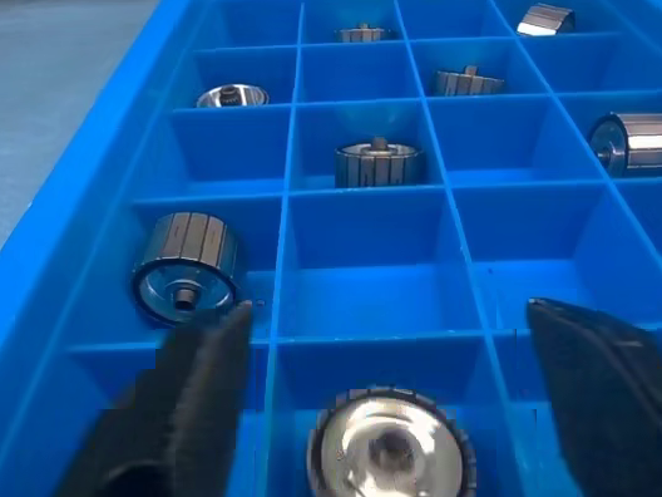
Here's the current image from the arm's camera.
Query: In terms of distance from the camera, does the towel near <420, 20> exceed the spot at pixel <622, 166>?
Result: I can't tell, because I don't see any towel.
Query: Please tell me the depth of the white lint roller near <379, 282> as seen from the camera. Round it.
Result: There isn't a white lint roller in this view.
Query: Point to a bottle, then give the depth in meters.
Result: I don't see the bottle anywhere in the frame.
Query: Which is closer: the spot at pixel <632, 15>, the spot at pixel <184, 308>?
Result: The spot at pixel <184, 308> is in front.
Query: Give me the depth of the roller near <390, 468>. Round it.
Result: About 0.11 meters from the camera.
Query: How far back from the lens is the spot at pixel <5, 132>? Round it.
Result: 0.29 meters or so.
